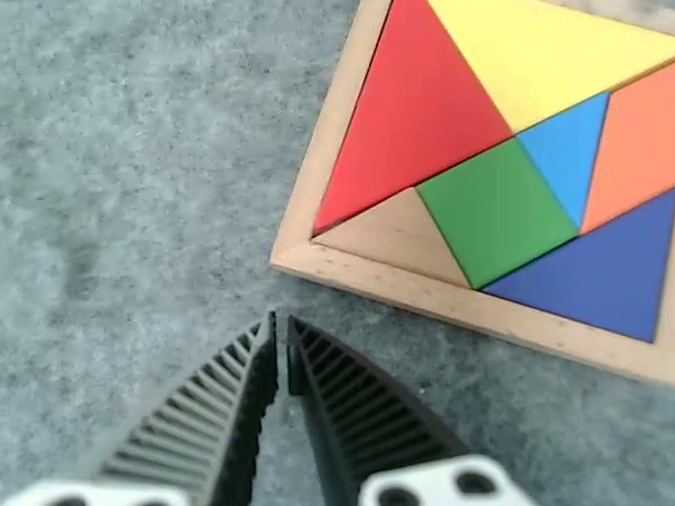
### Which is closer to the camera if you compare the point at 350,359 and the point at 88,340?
point at 350,359

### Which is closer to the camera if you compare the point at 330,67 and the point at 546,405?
point at 546,405

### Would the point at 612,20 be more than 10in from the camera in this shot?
No.

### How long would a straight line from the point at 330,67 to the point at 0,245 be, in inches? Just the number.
4.8

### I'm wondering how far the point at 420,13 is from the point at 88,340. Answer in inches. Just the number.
5.8

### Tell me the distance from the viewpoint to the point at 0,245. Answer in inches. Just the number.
6.2

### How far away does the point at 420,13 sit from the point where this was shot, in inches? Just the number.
6.5

